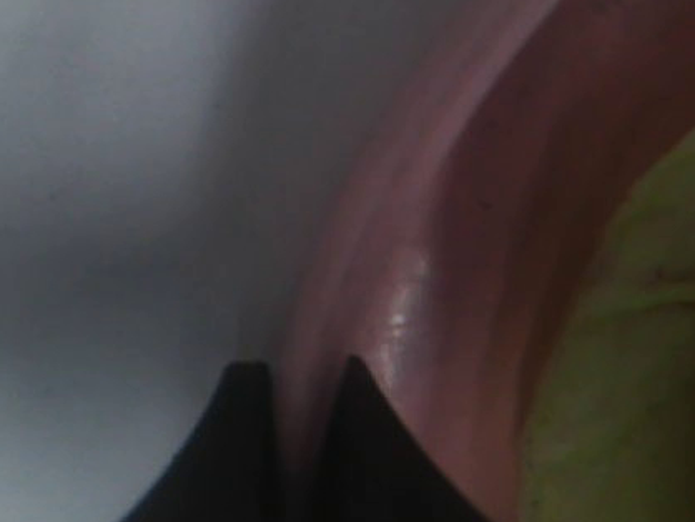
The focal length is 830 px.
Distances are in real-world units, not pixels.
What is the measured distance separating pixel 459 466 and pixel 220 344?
0.039 metres

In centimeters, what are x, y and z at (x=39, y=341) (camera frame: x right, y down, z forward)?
(-4.4, 1.2, 11.7)

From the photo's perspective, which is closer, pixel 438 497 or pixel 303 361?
pixel 438 497

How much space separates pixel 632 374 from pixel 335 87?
55 millimetres

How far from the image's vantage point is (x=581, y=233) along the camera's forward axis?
0.369ft

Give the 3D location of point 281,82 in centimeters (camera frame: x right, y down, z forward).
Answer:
(-0.9, -2.4, 11.1)

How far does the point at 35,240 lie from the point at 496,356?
65 mm

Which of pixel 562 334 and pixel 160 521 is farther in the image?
pixel 562 334

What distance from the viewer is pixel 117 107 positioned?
0.106 meters

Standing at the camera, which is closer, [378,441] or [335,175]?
[378,441]

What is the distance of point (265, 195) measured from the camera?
0.118 m

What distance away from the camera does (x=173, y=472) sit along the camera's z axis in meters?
0.086

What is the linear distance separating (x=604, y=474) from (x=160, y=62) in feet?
0.266

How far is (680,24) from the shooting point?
10.6 centimetres

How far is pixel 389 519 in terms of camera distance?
0.261 feet

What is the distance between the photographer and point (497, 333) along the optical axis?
115mm

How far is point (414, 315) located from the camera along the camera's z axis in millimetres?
112
